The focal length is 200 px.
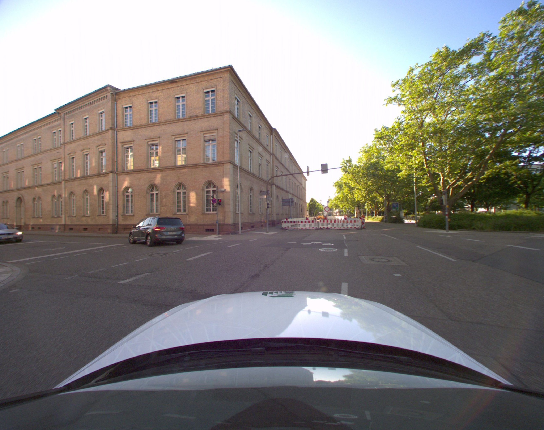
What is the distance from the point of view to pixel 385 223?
32.1 m

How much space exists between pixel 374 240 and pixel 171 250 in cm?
1072

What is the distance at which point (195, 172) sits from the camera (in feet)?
58.0

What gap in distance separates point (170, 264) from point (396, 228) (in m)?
24.2

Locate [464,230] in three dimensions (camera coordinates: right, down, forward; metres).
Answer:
(15.93, 1.41, 17.20)

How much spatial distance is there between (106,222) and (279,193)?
21.3 meters

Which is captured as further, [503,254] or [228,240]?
[228,240]

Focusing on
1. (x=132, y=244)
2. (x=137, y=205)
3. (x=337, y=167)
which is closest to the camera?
(x=132, y=244)

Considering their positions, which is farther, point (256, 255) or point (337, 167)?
point (337, 167)

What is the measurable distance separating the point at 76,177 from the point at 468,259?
3266cm

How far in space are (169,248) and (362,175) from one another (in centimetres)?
3781

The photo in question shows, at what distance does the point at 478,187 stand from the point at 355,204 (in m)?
39.5

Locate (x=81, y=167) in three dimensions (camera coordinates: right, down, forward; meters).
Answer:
(-20.97, -4.87, 21.92)

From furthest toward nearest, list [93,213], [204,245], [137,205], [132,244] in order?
1. [93,213]
2. [137,205]
3. [132,244]
4. [204,245]

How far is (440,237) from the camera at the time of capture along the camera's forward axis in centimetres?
1245

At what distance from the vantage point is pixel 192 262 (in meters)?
6.72

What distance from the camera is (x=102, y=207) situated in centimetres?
2114

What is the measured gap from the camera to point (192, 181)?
17635 millimetres

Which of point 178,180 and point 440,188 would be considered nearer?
point 178,180

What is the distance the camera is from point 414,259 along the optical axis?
21.6ft

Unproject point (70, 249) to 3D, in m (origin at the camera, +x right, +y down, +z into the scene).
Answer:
(-10.72, 1.83, 10.62)

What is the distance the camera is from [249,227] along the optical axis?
20405 mm

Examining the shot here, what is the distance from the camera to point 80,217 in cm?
2197
